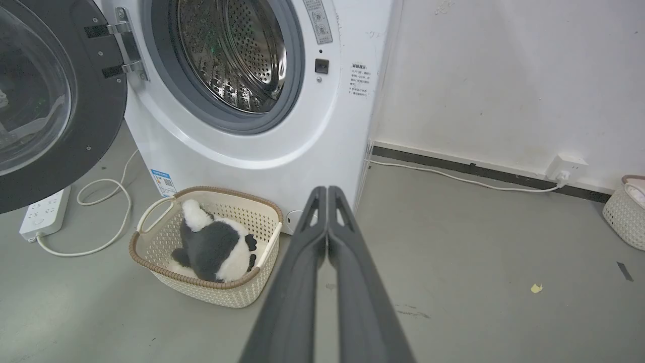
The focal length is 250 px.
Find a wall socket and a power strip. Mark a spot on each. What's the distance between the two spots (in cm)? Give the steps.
Wall socket: pixel (570, 164), depth ~ 81.2 cm
Power strip: pixel (46, 212), depth ~ 70.7 cm
Difference across the image ~ 168.6 cm
Depth difference = 81.2 - 70.7 = 10.5 cm
Distance = sqrt(difference across the image**2 + depth difference**2) = sqrt(168.6**2 + 10.5**2) = 168.9 cm
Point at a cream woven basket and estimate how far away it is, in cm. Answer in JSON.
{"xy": [234, 204], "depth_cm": 64.2}
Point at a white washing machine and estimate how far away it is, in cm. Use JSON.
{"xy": [247, 76], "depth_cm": 79.6}
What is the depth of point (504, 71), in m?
0.75
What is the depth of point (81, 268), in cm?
60.5
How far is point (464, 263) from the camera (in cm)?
67.4
